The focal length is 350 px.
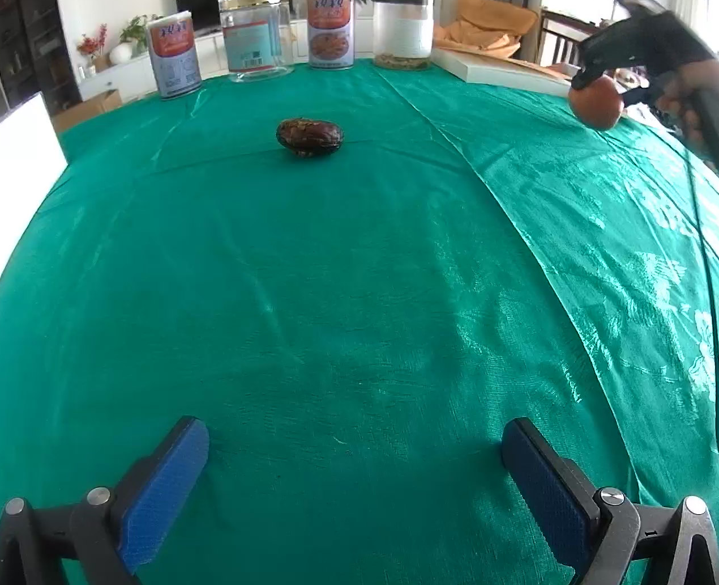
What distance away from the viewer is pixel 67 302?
0.476 feet

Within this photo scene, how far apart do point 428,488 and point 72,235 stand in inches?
10.40

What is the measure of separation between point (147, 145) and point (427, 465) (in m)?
0.339

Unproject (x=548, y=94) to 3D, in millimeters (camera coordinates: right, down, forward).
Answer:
(278, -300, 405)

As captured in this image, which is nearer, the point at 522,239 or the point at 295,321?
the point at 295,321

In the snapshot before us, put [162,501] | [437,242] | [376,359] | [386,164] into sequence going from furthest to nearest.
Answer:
[386,164], [437,242], [376,359], [162,501]

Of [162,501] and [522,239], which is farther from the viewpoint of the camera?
[522,239]

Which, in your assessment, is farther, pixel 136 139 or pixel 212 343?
pixel 136 139

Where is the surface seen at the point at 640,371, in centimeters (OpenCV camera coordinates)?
(13.2, 3.4, 12.2)

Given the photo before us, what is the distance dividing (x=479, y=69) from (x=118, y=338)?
0.481 m

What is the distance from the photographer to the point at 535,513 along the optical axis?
0.075 metres

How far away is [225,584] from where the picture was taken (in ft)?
0.242

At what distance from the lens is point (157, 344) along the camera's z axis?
13.0 cm

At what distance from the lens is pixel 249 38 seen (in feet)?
1.101

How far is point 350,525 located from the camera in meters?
0.089

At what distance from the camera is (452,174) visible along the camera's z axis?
0.710 feet

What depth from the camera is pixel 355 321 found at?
13.9 cm

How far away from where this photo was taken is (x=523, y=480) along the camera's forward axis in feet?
0.281

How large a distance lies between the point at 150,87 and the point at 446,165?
9.231 ft

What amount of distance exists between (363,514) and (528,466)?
0.171ft

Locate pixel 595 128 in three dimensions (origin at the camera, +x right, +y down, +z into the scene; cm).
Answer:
(27.0, -19.5, 30.5)

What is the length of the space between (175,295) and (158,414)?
0.059m

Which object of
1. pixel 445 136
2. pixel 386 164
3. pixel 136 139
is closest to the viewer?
pixel 386 164
